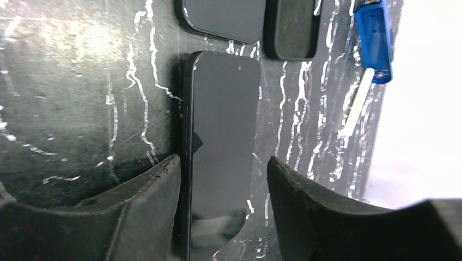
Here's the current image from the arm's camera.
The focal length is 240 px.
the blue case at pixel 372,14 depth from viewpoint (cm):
30.9
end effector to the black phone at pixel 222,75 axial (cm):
3.7
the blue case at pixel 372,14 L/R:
right
